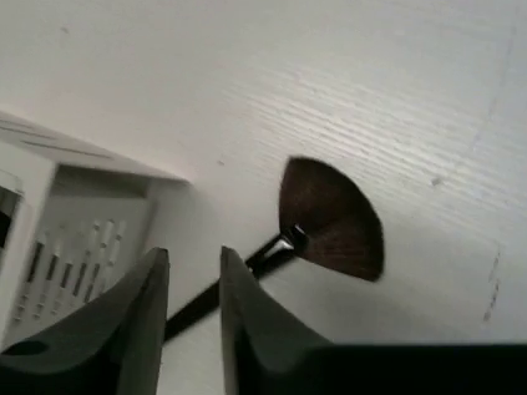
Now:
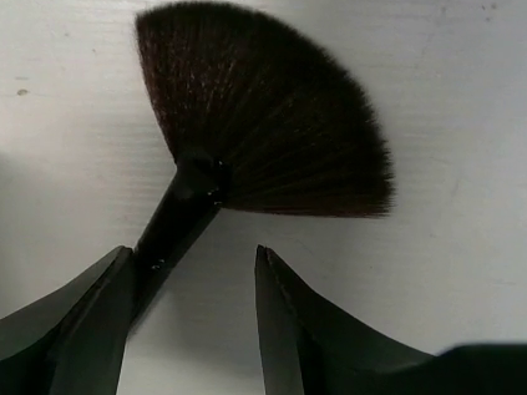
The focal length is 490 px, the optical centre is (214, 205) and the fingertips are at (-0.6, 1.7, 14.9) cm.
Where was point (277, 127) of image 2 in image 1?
[337, 229]
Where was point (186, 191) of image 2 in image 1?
[282, 239]
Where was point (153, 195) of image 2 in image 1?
[262, 238]
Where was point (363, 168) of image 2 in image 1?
[373, 258]
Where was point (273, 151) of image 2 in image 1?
[332, 236]
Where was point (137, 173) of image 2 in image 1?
[259, 225]
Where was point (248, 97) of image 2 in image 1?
[329, 211]
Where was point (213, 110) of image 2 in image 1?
[310, 210]
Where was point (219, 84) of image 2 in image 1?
[317, 200]
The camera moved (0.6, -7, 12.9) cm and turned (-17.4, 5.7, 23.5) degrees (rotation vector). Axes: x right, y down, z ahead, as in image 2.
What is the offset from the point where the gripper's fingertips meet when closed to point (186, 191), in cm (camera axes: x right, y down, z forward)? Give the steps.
Same point in image 1: (282, 239)
Lens distortion: small
Corrected for the turn = (282, 239) rotated by (17.4, -5.7, -23.5) degrees = (212, 71)
Shift in y = 71 − 191 = -120 px
Pixels from centre = 71 − 205 = -134 px
Depth = (focal length × move down − pixels from centre × move ahead) / shift = (490 × (-7) − (-134) × 12.9) / (-120) = (-3430 − (-1728.6)) / (-120) = -1701.4 / (-120) = 14.2 cm
Right of the camera = (x − centre x) × depth / focal length = (186 − 214) × 14.2 / 490 = -0.8 cm
Down from the camera = (y − centre y) × depth / focal length = (191 − 205) × 14.2 / 490 = -0.4 cm
From the fingertips = (right, down, depth) − fingertips = (-0.8, -0.4, 14.2) − (-0.6, 1.7, 14.9) = (-0.2, -2.1, -0.7) cm
If I closed now, would that point be between the fingertips? no
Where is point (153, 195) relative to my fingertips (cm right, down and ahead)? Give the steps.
Same point in image 1: (262, 238)
Lens distortion: small
Corrected for the turn = (262, 238) rotated by (17.4, -5.7, -23.5) degrees = (193, 79)
Shift in y = 79 − 195 = -116 px
Pixels from centre = 79 − 205 = -126 px
Depth = (focal length × move down − pixels from centre × move ahead) / shift = (490 × (-7) − (-126) × 12.9) / (-116) = (-3430 − (-1625.4)) / (-116) = -1804.6 / (-116) = 15.6 cm
Right of the camera = (x − centre x) × depth / focal length = (153 − 214) × 15.6 / 490 = -1.9 cm
Down from the camera = (y − centre y) × depth / focal length = (195 − 205) × 15.6 / 490 = -0.3 cm
From the fingertips = (right, down, depth) − fingertips = (-1.9, -0.3, 15.6) − (-0.6, 1.7, 14.9) = (-1.3, -2.0, 0.7) cm
If I closed now, would that point be between the fingertips? no
